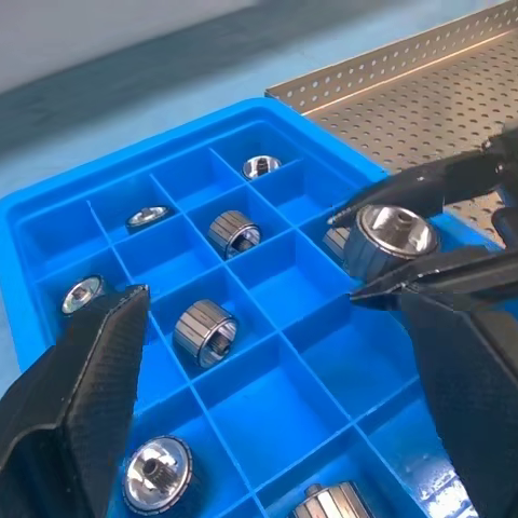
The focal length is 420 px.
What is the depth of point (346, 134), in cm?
39.7
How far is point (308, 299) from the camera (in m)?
0.260
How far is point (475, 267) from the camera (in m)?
0.146
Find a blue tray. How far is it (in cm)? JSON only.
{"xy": [313, 399], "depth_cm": 20.6}
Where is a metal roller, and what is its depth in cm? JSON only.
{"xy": [234, 234], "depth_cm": 27.0}
